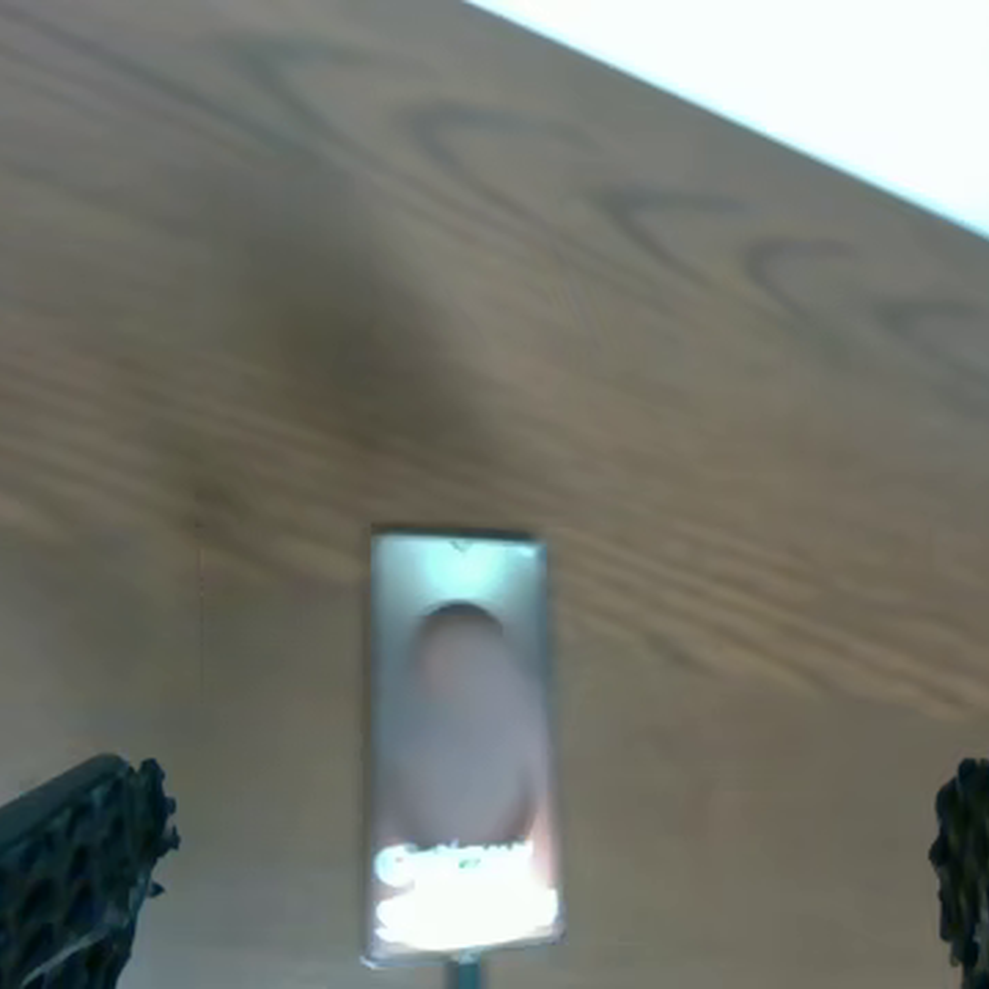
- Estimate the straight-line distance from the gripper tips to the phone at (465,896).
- 275 mm
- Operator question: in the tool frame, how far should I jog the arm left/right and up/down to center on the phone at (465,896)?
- left: 33 mm, down: 215 mm
